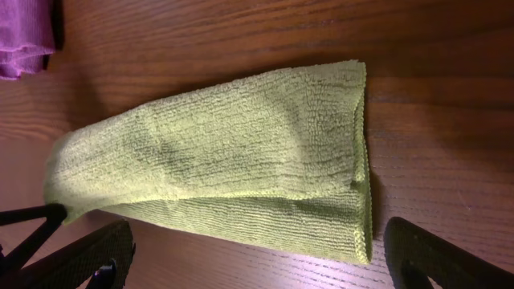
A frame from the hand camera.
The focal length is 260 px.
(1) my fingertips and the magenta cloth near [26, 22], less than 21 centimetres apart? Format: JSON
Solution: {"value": false}
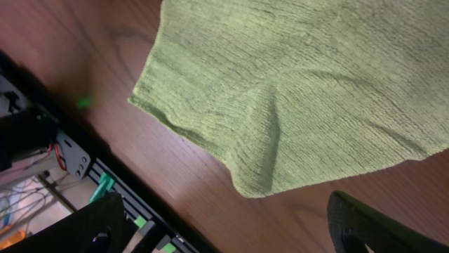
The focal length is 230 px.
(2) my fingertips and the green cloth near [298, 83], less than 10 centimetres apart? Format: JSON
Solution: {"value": false}
